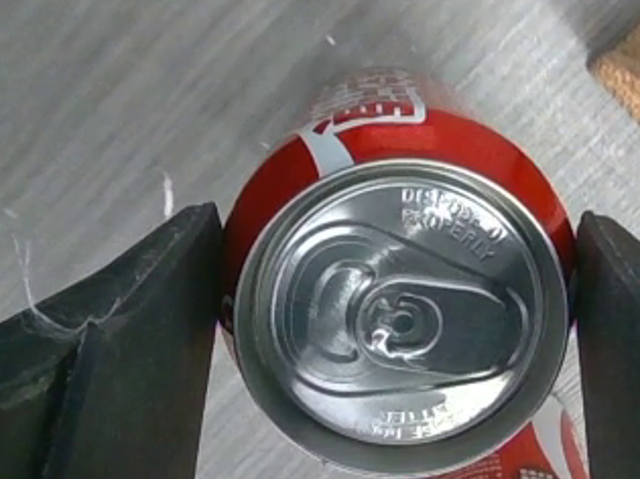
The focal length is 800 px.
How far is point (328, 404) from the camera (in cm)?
12.9
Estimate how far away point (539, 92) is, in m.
0.271
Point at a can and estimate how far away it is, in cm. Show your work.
Position in the image: (401, 246)
Edges: (282, 430), (513, 146)
Apparent span = √((513 − 282)² + (430 − 146)²) = 366 px
Real span ≈ 6.0 cm
Depth = focal length × real span ÷ apparent span = 800 × 6.0 ÷ 366 = 13.1 cm
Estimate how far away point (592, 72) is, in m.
0.269
